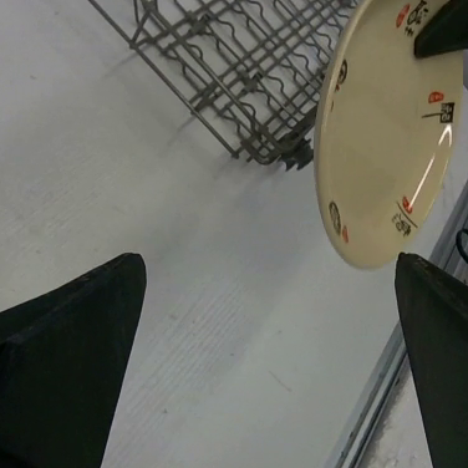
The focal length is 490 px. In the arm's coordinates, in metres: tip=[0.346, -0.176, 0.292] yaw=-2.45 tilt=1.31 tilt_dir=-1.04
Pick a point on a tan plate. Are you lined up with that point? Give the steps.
Tan plate: pixel (390, 103)
Spot straight below the gripper: (90, 350)
Error right in the image ≈ 0.097 m
Error up in the image ≈ 0.114 m
Image right, in the arm's axes = (cos(yaw), sin(yaw)) = (cos(-2.45), sin(-2.45)) = (-0.770, -0.638)
Image up, in the arm's axes = (-sin(yaw), cos(yaw)) = (0.638, -0.770)
Move = error right · image right + error up · image up = 0.097 · (-0.770, -0.638) + 0.114 · (0.638, -0.770) = (-0.002, -0.150) m
Goal = tip + move = (0.346, -0.176) + (-0.002, -0.150) = (0.344, -0.326) m
Length of the move = √((-0.002)² + (-0.150)²) = 0.150 m
Lined up (within 0.02 m)? 0.150 ≥ 0.02, so no
